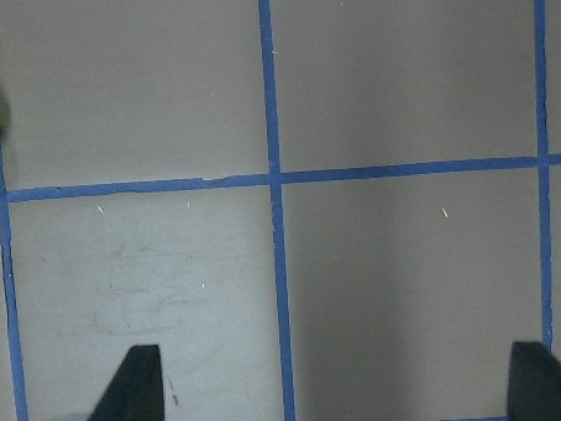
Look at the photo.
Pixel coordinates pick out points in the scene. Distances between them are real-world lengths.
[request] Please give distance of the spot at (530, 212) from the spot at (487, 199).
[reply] 42 millimeters
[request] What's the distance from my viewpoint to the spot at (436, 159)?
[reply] 509 millimeters
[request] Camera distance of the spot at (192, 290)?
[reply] 513 millimeters
